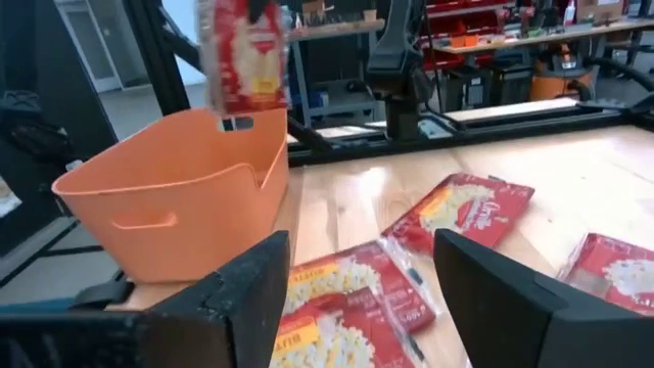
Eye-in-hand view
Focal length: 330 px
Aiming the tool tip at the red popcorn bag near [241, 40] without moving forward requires 8.5 centimeters left and 7.3 centimeters up.
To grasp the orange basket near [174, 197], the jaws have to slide left.
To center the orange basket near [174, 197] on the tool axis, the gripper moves 13.4 centimeters left and 4.6 centimeters down.
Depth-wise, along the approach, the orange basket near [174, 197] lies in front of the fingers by 14.6 centimeters.
